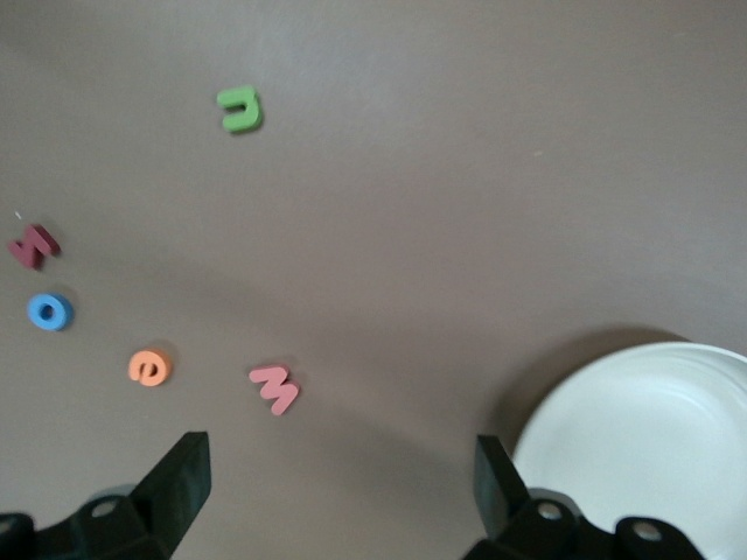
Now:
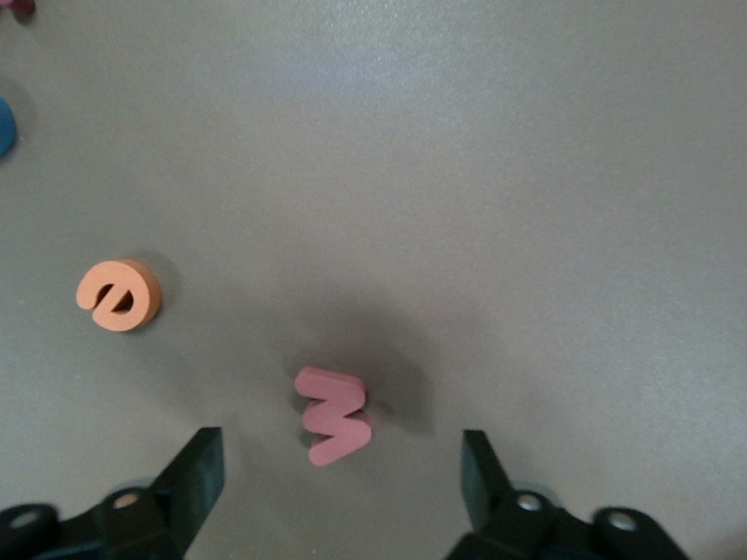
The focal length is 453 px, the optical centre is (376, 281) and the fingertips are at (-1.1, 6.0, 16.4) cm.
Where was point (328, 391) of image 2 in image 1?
[267, 375]
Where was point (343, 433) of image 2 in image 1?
[283, 394]
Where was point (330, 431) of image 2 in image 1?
[276, 395]
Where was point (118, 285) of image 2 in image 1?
[147, 362]
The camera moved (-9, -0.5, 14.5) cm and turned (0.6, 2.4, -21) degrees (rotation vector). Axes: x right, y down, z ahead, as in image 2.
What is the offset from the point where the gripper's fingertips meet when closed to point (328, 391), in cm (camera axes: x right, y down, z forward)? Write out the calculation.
Same point in image 1: (267, 375)
Lens distortion: small
With the camera's turn undone = (267, 375) rotated by (-0.6, -2.4, 21) degrees = (219, 332)
Disparity in x = 219 - 328 = -109 px
Pixels from centre = 219 - 376 = -157 px
Depth = (focal length * move right - pixels from centre * move ahead) / disparity = (453 * (-9) - (-157) * 14.5) / (-109) = (-4077 - (-2276.5)) / (-109) = -1800.5 / (-109) = 16.5 cm
Right of the camera = (x - centre x) * depth / focal length = (328 - 376) * 16.5 / 453 = -1.7 cm
Down from the camera = (y - centre y) * depth / focal length = (391 - 281) * 16.5 / 453 = 4.0 cm
Offset = (right, down, depth) - fingertips = (-1.7, 4.0, 16.5) - (-1.1, 6.0, 16.4) = (-0.6, -2.0, 0.1) cm
If I closed now, would that point be between the fingertips? no
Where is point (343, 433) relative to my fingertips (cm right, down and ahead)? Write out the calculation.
Same point in image 1: (283, 394)
Lens distortion: small
With the camera's turn undone = (283, 394) rotated by (-0.6, -2.4, 21) degrees = (227, 355)
Disparity in x = 227 - 343 = -116 px
Pixels from centre = 227 - 376 = -149 px
Depth = (focal length * move right - pixels from centre * move ahead) / disparity = (453 * (-9) - (-149) * 14.5) / (-116) = (-4077 - (-2160.5)) / (-116) = -1916.5 / (-116) = 16.5 cm
Right of the camera = (x - centre x) * depth / focal length = (343 - 376) * 16.5 / 453 = -1.2 cm
Down from the camera = (y - centre y) * depth / focal length = (433 - 281) * 16.5 / 453 = 5.5 cm
Offset = (right, down, depth) - fingertips = (-1.2, 5.5, 16.5) - (-1.1, 6.0, 16.4) = (-0.1, -0.5, 0.1) cm
If I closed now, would that point be between the fingertips? yes
